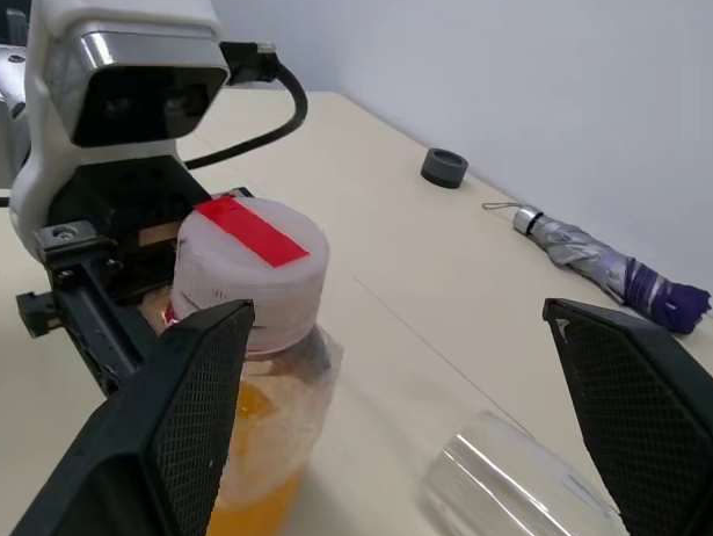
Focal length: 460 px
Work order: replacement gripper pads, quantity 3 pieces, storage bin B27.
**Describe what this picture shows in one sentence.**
A robot arm is next to a bottle with a white lid and red tape on a pale table, with a clear cylinder, a roll of black tape and a folded umbrella nearby, and two black gripper fingers in the foreground.

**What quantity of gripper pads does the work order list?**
3 pieces

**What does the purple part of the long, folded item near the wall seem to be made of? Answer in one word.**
Fabric

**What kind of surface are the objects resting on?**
A cream-colored tabletop

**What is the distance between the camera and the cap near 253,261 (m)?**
0.116 m

